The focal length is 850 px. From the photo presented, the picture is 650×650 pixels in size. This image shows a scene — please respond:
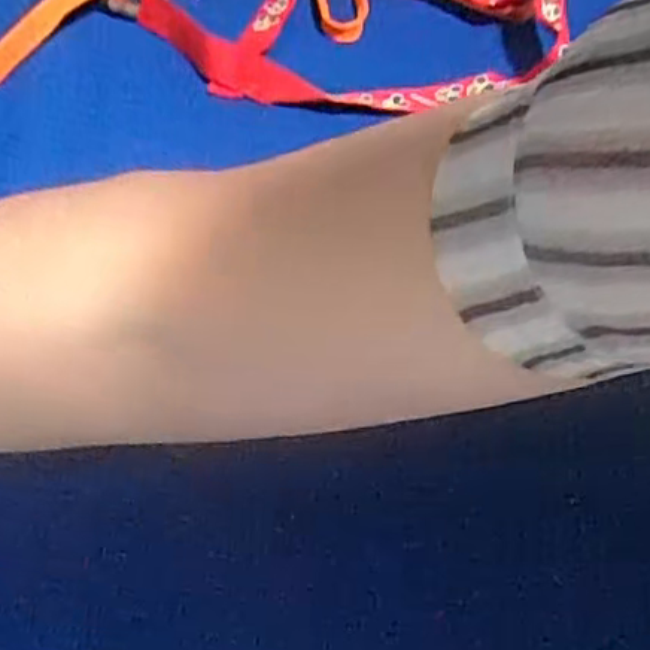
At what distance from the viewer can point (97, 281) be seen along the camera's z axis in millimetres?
248

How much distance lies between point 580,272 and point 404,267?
0.045m

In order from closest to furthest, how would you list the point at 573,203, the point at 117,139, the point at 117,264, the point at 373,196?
the point at 573,203
the point at 373,196
the point at 117,264
the point at 117,139

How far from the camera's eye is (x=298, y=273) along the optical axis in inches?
9.25

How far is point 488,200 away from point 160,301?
9.7 centimetres

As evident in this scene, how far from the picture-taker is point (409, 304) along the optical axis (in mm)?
230

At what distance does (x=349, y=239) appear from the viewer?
0.748 ft

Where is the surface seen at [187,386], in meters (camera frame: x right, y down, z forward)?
(-0.042, 0.019, 0.258)

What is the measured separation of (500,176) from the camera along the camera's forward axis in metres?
0.210

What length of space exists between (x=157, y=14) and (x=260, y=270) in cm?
31.1

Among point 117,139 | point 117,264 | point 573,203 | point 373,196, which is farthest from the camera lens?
point 117,139

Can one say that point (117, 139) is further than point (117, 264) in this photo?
Yes

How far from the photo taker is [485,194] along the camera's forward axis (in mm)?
212

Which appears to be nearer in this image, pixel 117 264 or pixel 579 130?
pixel 579 130

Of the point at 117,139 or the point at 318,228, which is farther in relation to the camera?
the point at 117,139

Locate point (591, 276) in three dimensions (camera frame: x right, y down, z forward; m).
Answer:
(0.061, -0.011, 0.201)

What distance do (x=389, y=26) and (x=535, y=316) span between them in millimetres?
348

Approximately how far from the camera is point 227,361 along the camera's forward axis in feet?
0.827

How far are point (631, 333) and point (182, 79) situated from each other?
332 mm

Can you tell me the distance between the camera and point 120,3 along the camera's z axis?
509 millimetres

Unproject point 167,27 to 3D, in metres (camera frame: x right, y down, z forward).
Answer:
(-0.088, -0.163, 0.489)

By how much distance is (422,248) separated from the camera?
0.727ft

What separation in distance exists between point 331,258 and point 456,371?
47 millimetres
